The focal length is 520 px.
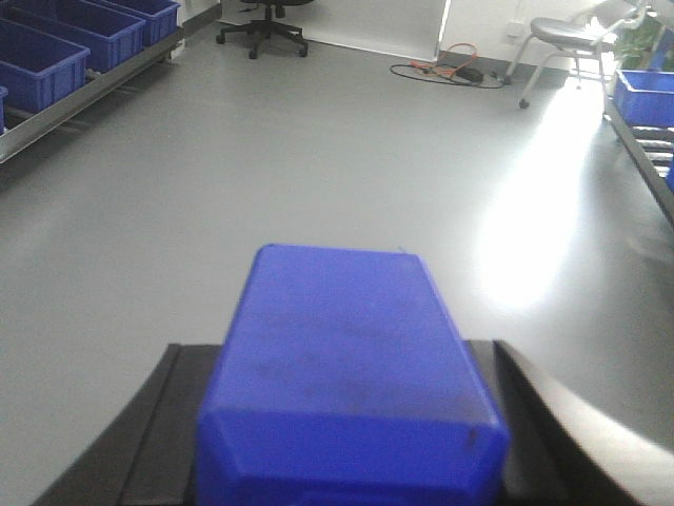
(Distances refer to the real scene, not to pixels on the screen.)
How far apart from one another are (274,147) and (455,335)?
2.385 meters

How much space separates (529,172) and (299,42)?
1.899m

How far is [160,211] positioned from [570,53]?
2643 mm

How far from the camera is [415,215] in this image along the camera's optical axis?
6.761 ft

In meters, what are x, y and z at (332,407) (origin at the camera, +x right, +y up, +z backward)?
(-0.001, -0.024, -0.072)

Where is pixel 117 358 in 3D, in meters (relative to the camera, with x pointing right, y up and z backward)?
(-0.558, -0.318, -1.329)

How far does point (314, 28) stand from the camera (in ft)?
12.335

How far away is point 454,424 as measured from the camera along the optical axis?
0.070 meters

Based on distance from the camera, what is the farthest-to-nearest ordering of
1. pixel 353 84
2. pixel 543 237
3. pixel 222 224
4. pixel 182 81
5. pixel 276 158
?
pixel 353 84
pixel 182 81
pixel 276 158
pixel 543 237
pixel 222 224

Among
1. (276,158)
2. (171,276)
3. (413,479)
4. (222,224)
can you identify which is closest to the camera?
(413,479)

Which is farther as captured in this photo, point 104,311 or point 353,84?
point 353,84

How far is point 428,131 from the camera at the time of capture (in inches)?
108.46

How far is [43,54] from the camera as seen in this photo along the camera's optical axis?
2089 mm

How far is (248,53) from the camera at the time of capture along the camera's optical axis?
3.494 meters

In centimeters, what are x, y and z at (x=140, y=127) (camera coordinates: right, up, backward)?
(-91.2, 49.7, -242.6)

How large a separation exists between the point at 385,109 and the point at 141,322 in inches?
76.68

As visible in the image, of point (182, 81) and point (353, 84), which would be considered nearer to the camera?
point (182, 81)

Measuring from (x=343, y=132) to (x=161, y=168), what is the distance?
0.930m

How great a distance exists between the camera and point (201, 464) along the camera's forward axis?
6.8 cm

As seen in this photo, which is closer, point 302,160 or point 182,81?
point 302,160

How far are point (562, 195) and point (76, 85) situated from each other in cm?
210.2

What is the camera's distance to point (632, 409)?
1.383m

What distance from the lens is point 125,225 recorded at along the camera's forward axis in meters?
1.798
